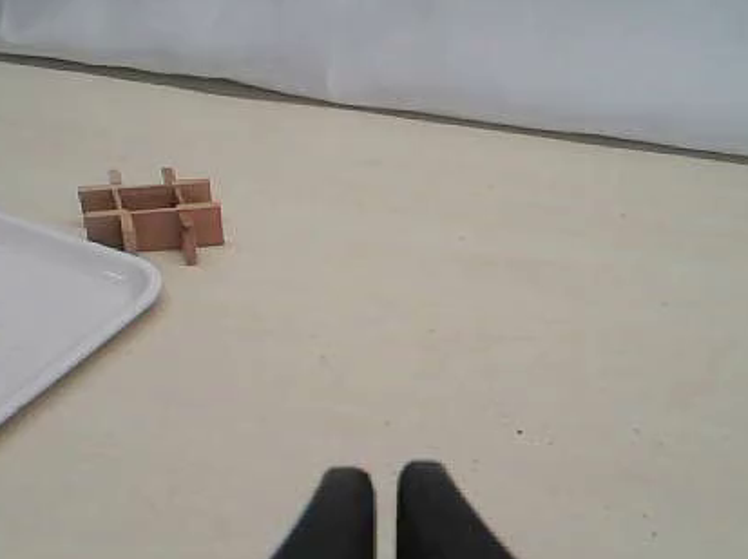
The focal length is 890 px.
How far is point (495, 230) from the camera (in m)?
0.545
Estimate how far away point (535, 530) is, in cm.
35.3
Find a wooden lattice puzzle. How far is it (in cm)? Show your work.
Location: (174, 214)
Edges: (79, 196), (221, 224)
Span in pixels = sqrt((221 - 79)**2 + (224 - 196)**2) = 145 px
Actual span ~ 8.8 cm
Distance from the camera = focal length * actual span / span in pixels = 890 * 8.8 / 145 = 54.0 cm
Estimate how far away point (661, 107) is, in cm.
62.0
